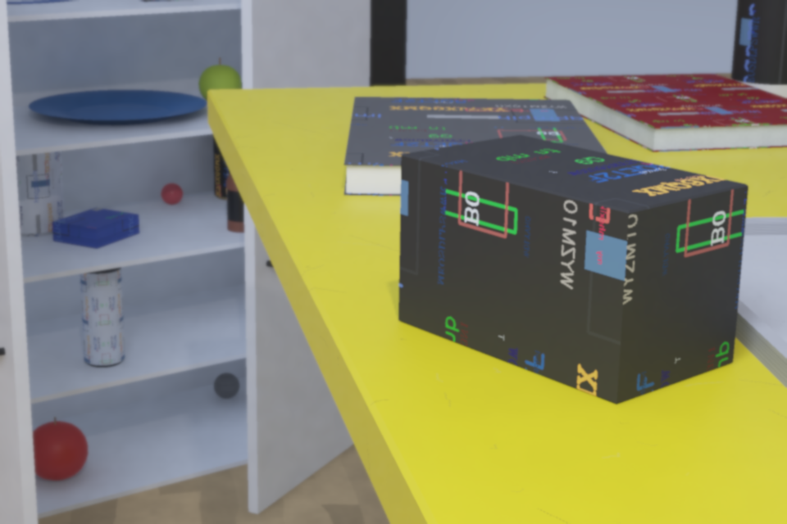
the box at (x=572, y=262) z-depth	0.52 m
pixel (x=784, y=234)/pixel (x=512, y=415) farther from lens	pixel (x=784, y=234)
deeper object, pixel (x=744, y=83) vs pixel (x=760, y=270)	pixel (x=744, y=83)
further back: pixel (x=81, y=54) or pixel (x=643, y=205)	pixel (x=81, y=54)
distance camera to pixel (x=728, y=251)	0.54 m
